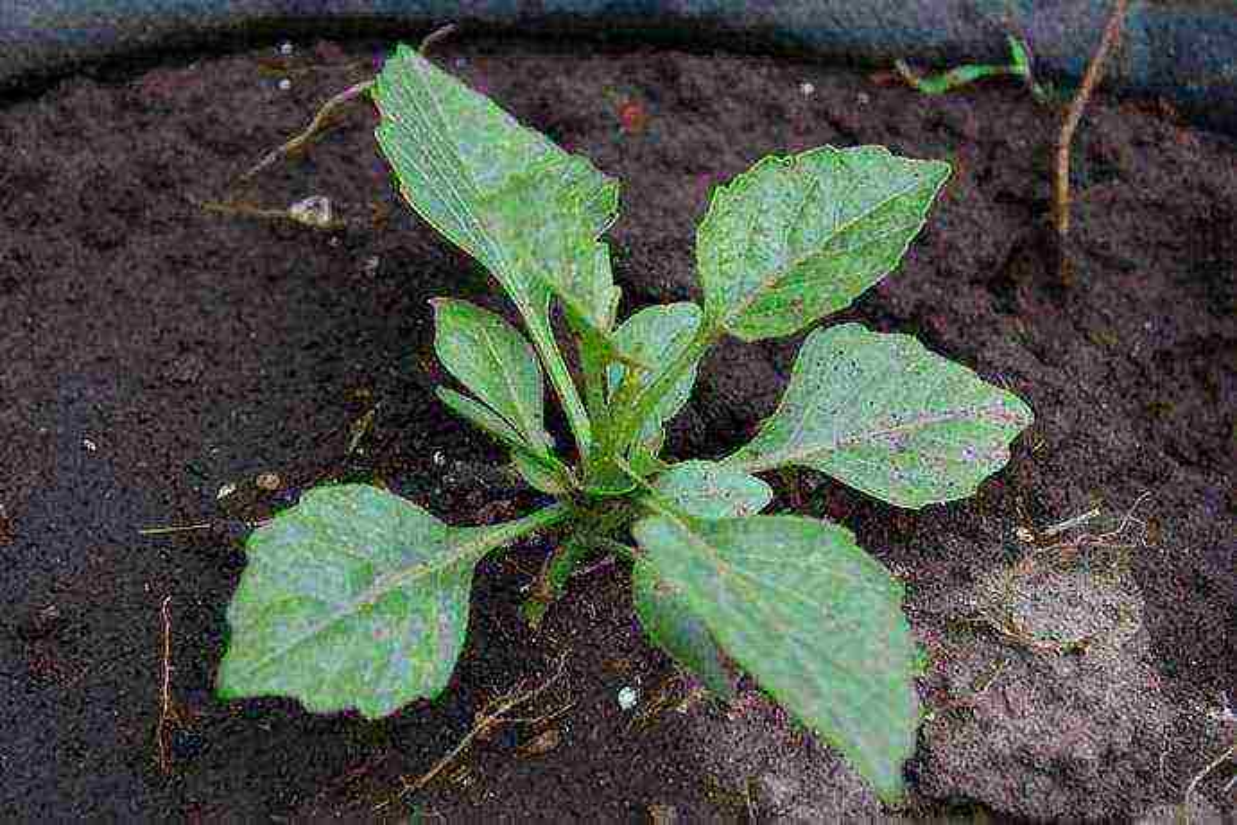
Depth reading at the plant crown seen at (621, 492)?
0.482 m.
For the green leaf seen at (484, 189) and the spot at (219, 260), which is farther from the camera?
The spot at (219, 260).
what is distance of the leaf midrib seen at (825, 243) to the camera
0.472 m.
does the young leaf at center seen at (658, 350) exceed 0.93 m in distance from the camera
Return a boolean.
False
How far back from the lens is the spot at (122, 393)?
0.544 m.
